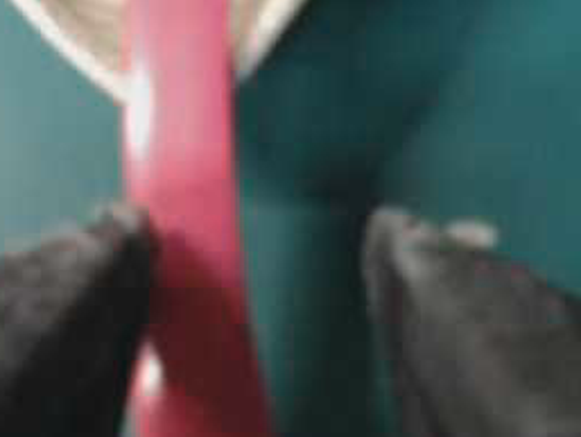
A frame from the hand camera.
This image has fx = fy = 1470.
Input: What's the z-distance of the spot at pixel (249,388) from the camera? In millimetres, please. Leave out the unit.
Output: 176
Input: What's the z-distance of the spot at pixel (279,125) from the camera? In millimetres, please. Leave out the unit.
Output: 201
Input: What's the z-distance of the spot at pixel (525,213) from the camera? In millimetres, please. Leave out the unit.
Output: 192
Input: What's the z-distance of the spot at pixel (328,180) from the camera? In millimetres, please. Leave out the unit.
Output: 197
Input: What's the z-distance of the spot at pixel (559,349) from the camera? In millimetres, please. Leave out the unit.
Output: 106
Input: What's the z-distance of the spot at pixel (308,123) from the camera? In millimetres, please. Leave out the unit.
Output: 200
